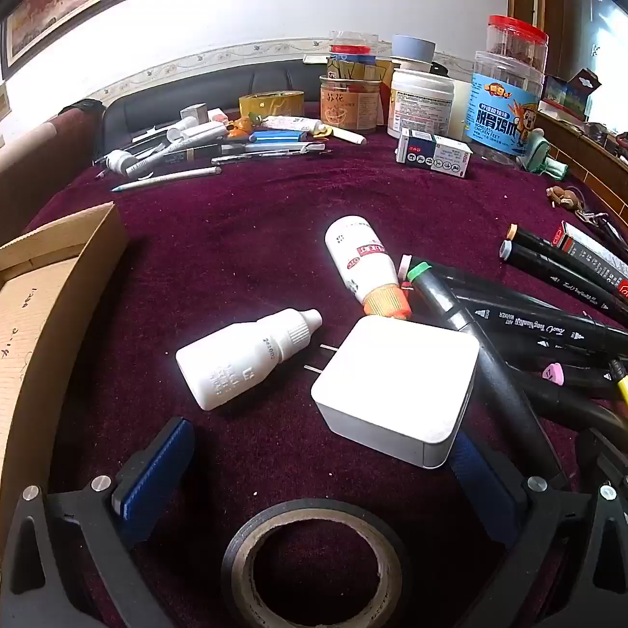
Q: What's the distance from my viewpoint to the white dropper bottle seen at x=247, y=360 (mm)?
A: 108 millimeters
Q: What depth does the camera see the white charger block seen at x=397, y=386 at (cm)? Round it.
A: 9 centimeters
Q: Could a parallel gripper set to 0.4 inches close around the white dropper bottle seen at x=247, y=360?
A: no
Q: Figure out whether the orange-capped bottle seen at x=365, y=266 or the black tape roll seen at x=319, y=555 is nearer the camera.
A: the black tape roll
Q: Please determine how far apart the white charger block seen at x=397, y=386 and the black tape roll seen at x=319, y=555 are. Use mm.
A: 66 millimeters
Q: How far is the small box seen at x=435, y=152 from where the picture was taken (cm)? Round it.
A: 25 centimeters
